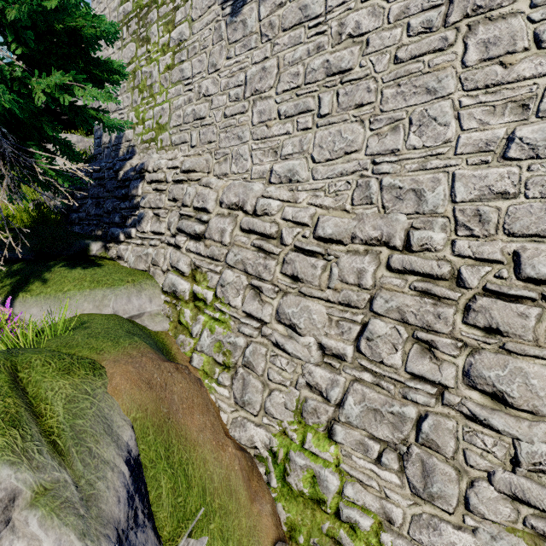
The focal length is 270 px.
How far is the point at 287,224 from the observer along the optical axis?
15.3 feet

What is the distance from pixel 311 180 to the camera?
15.6 ft

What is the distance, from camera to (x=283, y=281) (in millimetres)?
4566

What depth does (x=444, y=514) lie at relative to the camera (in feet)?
10.7

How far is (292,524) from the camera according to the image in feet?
13.3

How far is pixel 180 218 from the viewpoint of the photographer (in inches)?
244

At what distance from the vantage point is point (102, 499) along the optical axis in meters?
2.31

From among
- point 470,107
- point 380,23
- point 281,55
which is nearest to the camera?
point 470,107

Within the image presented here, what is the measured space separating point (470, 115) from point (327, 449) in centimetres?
485

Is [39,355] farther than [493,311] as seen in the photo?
No

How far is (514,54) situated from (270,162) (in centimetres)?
357

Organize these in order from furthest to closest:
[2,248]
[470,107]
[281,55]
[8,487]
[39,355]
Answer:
[2,248] > [281,55] > [470,107] > [39,355] > [8,487]

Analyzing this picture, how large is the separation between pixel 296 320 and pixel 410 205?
2377 millimetres

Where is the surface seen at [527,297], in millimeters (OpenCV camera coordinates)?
(2800, 267, 3002)

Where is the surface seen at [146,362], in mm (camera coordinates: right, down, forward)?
(-1638, 1153, 3529)

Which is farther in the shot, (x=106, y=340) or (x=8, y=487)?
(x=106, y=340)

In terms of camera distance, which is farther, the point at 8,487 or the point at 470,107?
the point at 470,107

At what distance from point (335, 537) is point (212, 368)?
3.08 m

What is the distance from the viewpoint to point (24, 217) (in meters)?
7.73

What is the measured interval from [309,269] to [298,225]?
0.78 metres

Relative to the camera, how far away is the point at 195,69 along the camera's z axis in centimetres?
642

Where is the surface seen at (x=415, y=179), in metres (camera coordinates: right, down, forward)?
(1.98, -1.29, 3.78)

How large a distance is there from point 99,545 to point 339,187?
15.8 feet
